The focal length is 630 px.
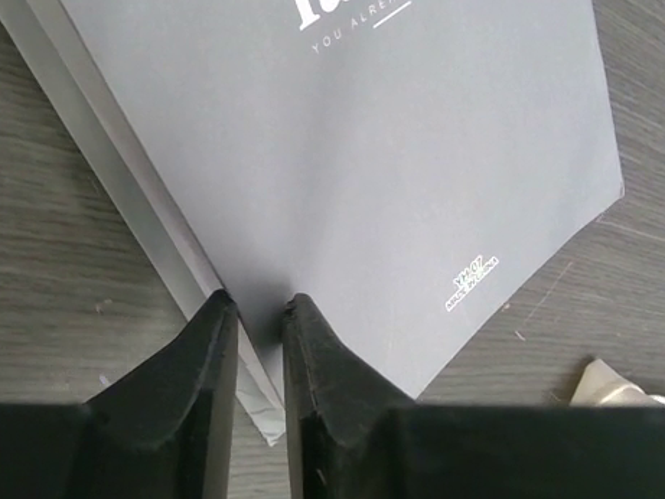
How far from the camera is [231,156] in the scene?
0.14 meters

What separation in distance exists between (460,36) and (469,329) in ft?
0.31

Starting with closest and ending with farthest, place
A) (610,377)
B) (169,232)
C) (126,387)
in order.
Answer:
(126,387)
(169,232)
(610,377)

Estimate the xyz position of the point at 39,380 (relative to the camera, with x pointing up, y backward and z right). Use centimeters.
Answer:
(-3.4, -15.5, -7.5)

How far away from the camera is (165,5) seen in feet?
0.42

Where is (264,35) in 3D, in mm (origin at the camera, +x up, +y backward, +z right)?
(50, -143, -16)

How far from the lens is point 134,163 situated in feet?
0.46

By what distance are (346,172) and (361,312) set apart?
1.59 inches

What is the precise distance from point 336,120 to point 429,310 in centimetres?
7.0

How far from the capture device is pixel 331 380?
92mm

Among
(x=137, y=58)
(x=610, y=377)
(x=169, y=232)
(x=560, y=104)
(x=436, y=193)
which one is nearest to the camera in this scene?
(x=137, y=58)

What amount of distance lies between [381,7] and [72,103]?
0.08 metres

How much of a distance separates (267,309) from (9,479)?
0.13 metres

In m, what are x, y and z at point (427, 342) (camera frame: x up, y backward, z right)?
(-0.029, -0.200, 0.029)

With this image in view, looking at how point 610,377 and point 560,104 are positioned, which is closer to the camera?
point 560,104

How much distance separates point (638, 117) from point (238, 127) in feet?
0.76

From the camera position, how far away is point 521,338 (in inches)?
10.95

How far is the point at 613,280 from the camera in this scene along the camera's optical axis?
316 millimetres

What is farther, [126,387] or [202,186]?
[202,186]

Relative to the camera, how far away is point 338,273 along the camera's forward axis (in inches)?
6.71

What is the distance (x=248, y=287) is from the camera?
154mm

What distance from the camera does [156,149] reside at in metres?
0.14

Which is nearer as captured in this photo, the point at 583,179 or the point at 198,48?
the point at 198,48
